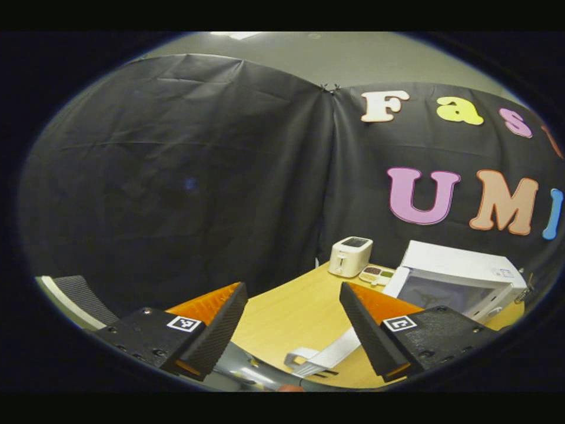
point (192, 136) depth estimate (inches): 20
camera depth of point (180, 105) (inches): 18
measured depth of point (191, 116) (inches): 19
